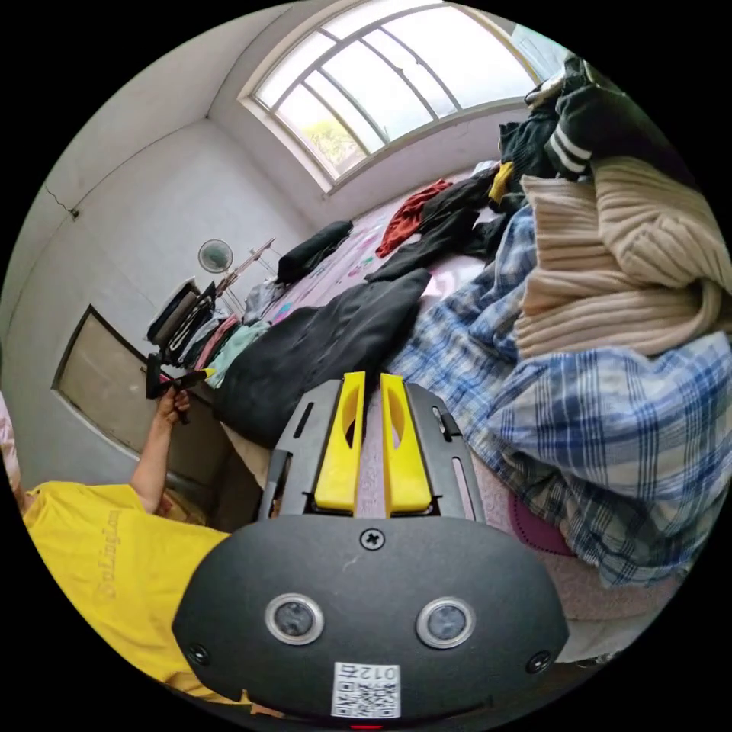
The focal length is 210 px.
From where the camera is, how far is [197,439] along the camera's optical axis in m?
2.001

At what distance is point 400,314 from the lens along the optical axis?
0.347 metres

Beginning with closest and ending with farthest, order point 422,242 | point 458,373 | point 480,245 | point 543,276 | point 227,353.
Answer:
point 543,276 < point 458,373 < point 480,245 < point 422,242 < point 227,353

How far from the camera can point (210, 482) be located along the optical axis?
2067 mm

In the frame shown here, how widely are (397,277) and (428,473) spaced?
0.550 meters

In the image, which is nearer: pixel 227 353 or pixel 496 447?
pixel 496 447

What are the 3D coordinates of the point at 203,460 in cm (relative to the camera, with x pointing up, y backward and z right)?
(-107.9, -203.3, -201.4)

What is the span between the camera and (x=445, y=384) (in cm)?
27.1

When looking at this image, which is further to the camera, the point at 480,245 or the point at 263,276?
the point at 263,276

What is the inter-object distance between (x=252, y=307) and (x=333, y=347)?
145.9 cm

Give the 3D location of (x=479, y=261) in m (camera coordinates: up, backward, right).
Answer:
(0.240, -0.391, 0.241)

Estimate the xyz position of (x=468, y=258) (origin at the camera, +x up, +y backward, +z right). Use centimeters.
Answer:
(26.2, -42.0, 23.1)

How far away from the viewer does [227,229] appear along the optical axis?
6.142 feet

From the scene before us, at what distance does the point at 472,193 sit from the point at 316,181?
97.29 inches

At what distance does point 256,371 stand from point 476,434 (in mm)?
571

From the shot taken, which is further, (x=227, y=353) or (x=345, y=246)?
(x=345, y=246)

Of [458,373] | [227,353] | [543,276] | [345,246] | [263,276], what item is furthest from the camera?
[263,276]

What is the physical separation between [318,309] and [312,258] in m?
0.995

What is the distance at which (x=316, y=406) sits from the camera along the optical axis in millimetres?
91

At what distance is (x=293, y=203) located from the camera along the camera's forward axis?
7.888ft

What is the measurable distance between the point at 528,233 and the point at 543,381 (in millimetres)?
198

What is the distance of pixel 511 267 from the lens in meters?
0.209

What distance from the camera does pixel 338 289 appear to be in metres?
0.750
